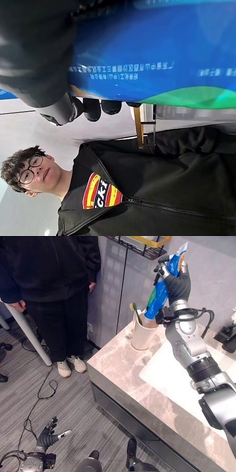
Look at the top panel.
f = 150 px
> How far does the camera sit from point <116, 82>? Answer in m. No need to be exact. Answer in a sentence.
The estimated depth of point <116, 82> from the camera is 0.09 m.
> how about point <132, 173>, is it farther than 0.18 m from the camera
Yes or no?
Yes.
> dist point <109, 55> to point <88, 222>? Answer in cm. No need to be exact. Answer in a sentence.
The segment joining point <109, 55> and point <88, 222> has a length of 48 cm.
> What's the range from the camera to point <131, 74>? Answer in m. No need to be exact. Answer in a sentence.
Seen from the camera, point <131, 74> lies at a depth of 0.08 m.
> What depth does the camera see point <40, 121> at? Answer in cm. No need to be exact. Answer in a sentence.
The camera sees point <40, 121> at a depth of 57 cm.
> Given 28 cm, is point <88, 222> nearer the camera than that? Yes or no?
No.
